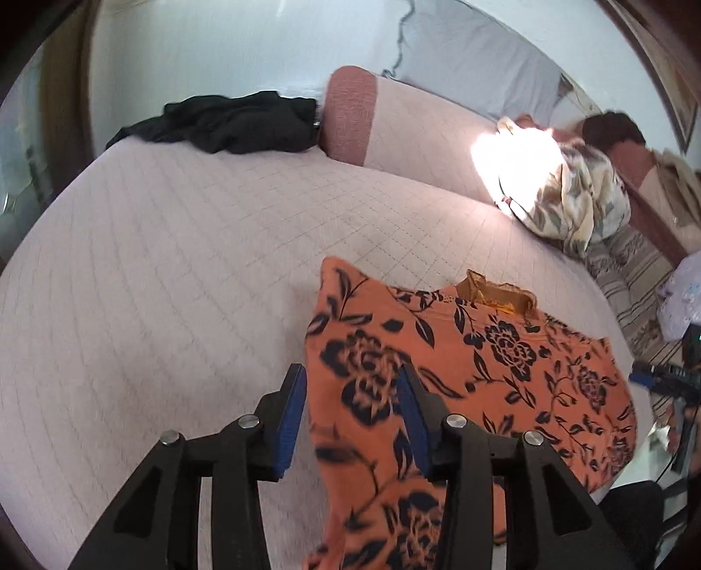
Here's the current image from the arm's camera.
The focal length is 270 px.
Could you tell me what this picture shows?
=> It shows a gripper with blue-padded fingers over a bed, where an orange cloth item with a black floral pattern is spread out on a pale quilted cover.
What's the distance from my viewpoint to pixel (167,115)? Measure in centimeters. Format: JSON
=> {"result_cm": 37.9}
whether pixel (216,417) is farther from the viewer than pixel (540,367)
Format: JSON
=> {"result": false}
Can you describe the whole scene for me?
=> A pale, pinkish quilted cover lies across a bed, with an orange floral piece of fabric spread near the front and a crumpled black cloth toward the back. More fabrics are piled on the right, where a bright patch of light falls on a patterned cloth. Two dark gripper fingers with blue pads reach in from the bottom, and part of another similar device shows at the right edge.
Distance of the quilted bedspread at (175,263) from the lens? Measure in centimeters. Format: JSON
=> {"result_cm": 23.1}
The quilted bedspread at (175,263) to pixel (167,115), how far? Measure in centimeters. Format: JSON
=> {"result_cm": 45.5}
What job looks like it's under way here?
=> It looks like someone is handling or folding laundry on a bed.
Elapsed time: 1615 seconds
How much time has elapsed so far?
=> 1615 seconds have elapsed.
